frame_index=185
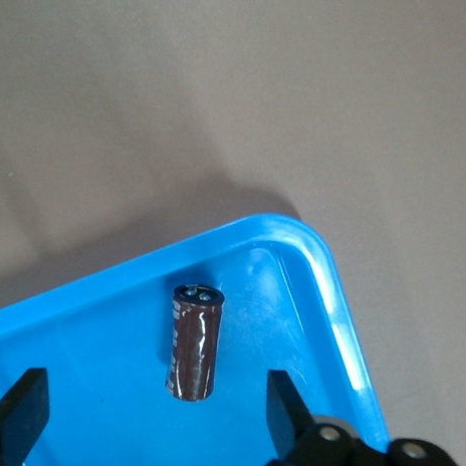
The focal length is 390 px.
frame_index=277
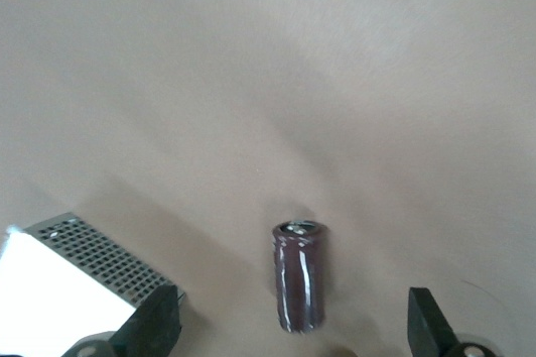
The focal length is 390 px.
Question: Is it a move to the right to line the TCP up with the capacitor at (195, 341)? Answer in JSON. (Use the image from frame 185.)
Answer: {"estimate": true}

